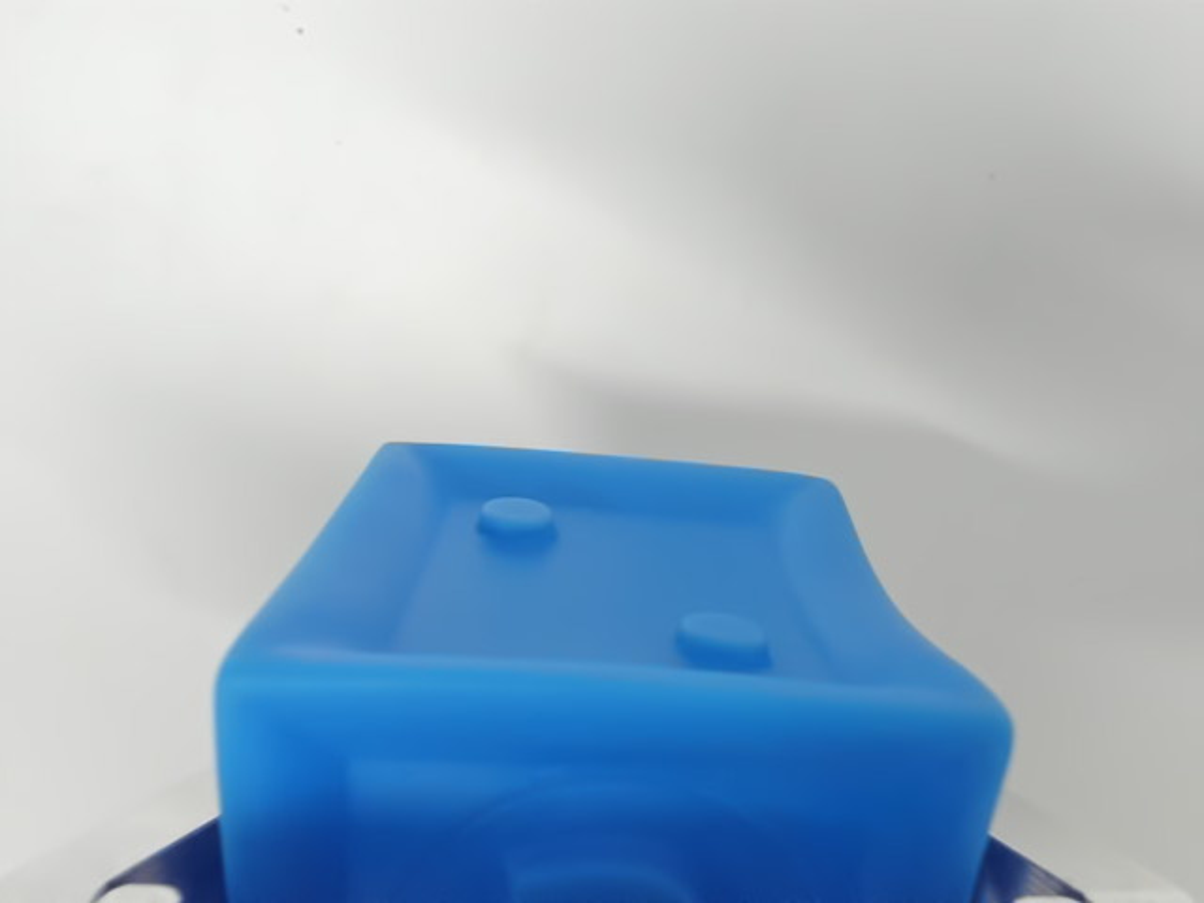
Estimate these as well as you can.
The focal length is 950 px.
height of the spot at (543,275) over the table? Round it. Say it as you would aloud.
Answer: zero centimetres
